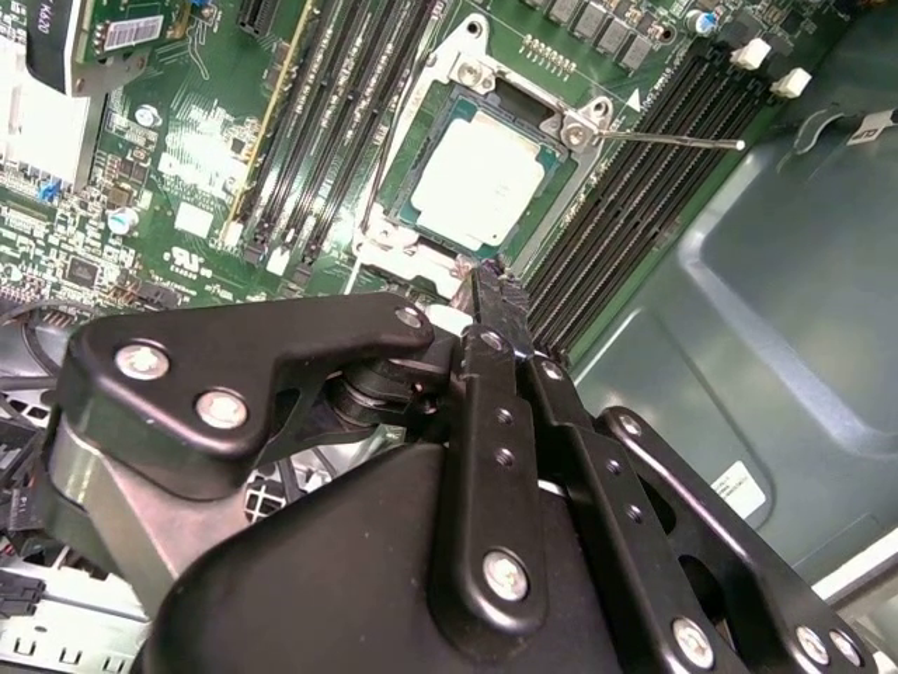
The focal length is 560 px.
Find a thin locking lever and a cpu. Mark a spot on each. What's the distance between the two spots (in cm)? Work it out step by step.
Thin locking lever: at (688, 141), depth ≈ 16.5 cm
Cpu: at (477, 184), depth ≈ 21.7 cm
Gap across the image ≈ 6.0 cm
Depth gap = 21.7 − 16.5 = 5.2 cm
Total distance = √(gap across the image² + depth gap²) = √(6.0² + 5.2²) = 7.9 cm
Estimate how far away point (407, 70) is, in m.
0.199
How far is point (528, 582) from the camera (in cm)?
6.4
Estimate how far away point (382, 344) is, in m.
0.104
